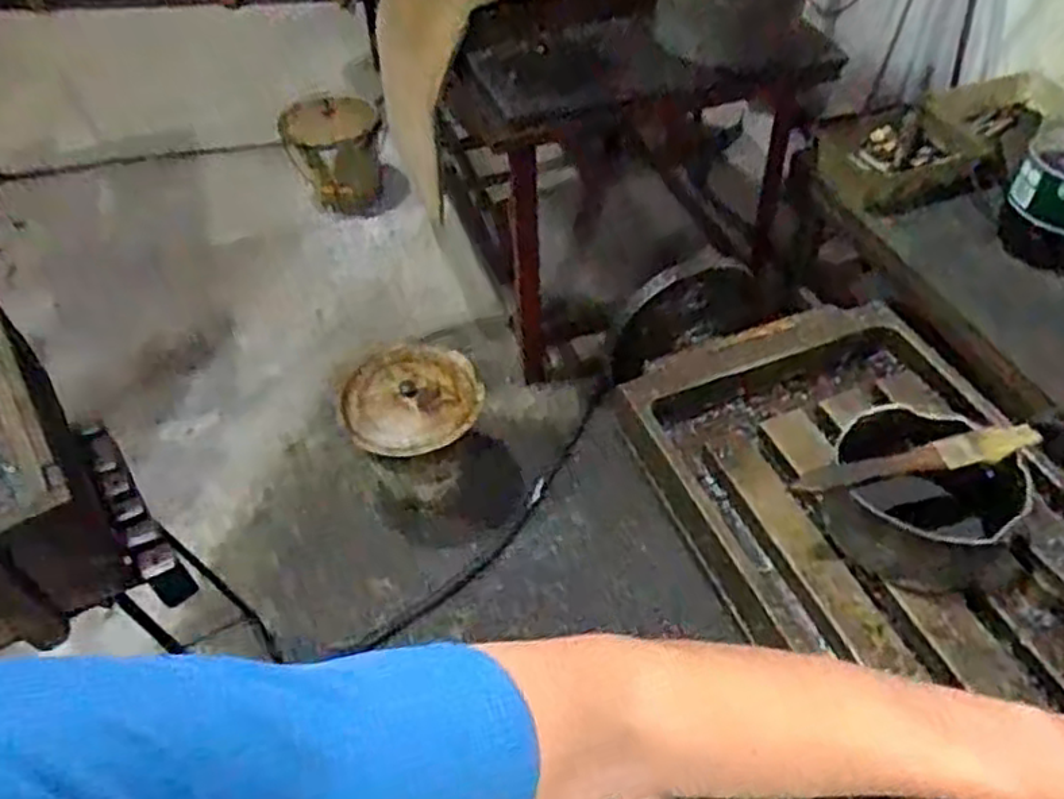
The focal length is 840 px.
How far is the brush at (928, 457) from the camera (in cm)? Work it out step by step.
Edge pixels: (804, 473), (1063, 430)
Physical span across the line of sight ~ 15.8 cm
Apparent span = sqrt((1063 - 804)**2 + (473 - 430)**2) = 263 px
Distance from the camera = focal length * physical span / apparent span = 840 * 15.8 / 263 = 50.5 cm
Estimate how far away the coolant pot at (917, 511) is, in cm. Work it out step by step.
Edge pixels: (820, 499), (1033, 498)
Physical span across the line of sight ~ 13.2 cm
Apparent span = sqrt((1033 - 820)**2 + (499 - 498)**2) = 213 px
Distance from the camera = focal length * physical span / apparent span = 840 * 13.2 / 213 = 52.1 cm
